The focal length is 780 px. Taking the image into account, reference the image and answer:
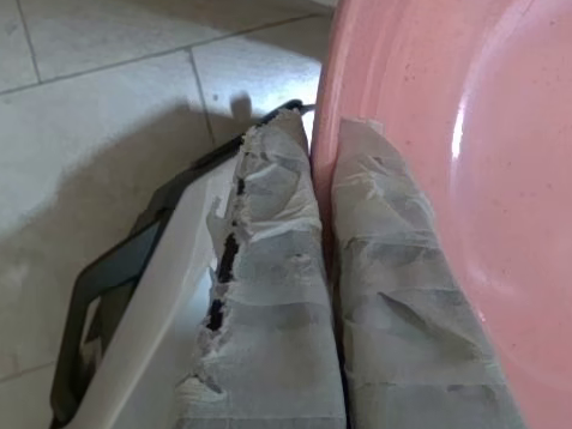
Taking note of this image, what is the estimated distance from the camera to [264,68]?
970 millimetres

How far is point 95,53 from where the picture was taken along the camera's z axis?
91.9cm

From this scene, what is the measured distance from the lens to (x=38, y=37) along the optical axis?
900 mm

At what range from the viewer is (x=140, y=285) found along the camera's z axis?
0.76m

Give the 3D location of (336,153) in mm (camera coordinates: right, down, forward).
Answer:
(8, -10, 127)

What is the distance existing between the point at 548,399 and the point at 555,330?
0.61 inches

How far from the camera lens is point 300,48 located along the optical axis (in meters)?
0.98

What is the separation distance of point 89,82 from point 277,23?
241mm

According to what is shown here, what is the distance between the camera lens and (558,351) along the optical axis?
0.17 meters

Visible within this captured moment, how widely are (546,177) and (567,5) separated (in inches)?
1.40

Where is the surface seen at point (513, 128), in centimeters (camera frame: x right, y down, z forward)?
(4.6, -1.8, 16.2)

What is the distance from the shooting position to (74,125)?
3.040 ft

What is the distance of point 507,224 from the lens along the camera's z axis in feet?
0.54

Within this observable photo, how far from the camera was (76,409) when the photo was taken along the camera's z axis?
769 millimetres

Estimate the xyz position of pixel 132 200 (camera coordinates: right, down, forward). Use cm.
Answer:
(-19.0, -1.7, 95.9)

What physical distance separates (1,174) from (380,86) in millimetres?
850

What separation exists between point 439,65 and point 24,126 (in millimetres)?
837

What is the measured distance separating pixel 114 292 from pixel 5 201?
223mm
